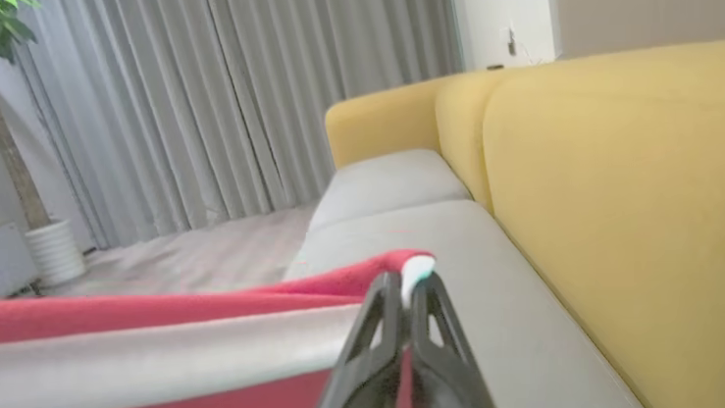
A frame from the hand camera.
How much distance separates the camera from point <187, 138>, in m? 3.63 meters.
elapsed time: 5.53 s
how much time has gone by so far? 5.53 seconds
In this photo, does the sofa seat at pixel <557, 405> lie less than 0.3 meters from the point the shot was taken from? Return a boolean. False
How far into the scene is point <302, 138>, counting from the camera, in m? 3.61 meters.
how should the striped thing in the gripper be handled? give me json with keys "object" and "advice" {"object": "red and white striped cloth", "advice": "keep a firm pinch on it and move slowly so it doesn't slip or snag"}
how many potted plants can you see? there's one potted plant, over on the left.
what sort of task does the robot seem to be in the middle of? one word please tidying
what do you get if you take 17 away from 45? that's 28
